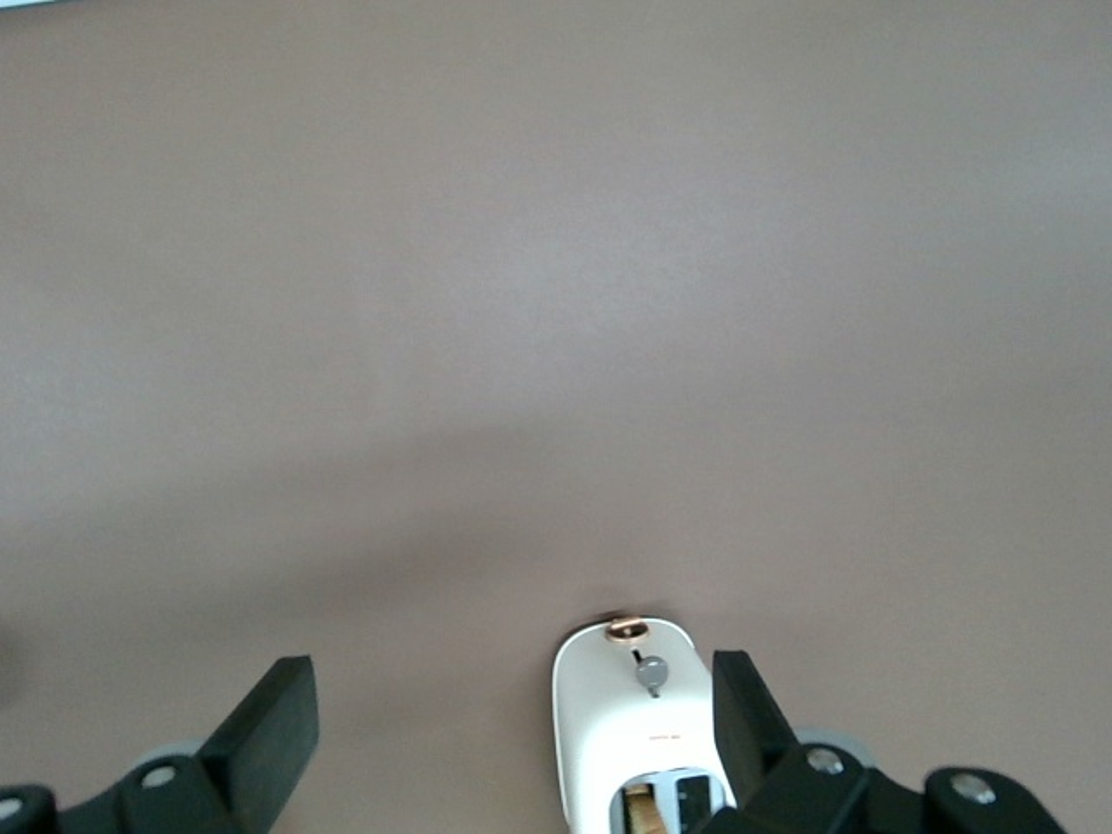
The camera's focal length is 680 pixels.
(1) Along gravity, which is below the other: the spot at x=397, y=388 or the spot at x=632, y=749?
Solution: The spot at x=397, y=388.
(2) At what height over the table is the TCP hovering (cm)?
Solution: Around 44.6 centimeters.
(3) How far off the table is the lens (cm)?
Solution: Around 60.2 centimeters.
